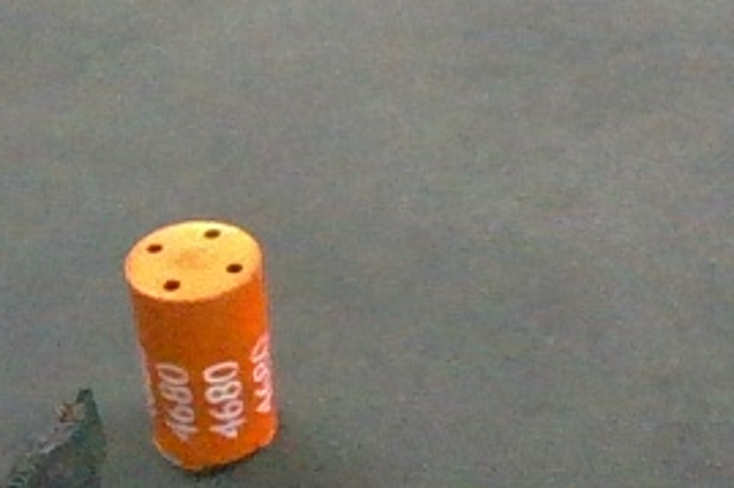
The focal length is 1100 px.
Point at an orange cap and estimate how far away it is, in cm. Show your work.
Position in the image: (203, 344)
Edges: (185, 221), (229, 465)
Span in the image = sqrt((229 - 185)^2 + (465 - 221)^2) = 248 px
True span ≈ 8.9 cm
Distance from the camera = focal length * true span / span in the image = 1100 * 8.9 / 248 = 39.5 cm
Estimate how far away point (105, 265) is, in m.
0.50
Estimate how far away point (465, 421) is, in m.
0.42
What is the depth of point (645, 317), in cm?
47.7
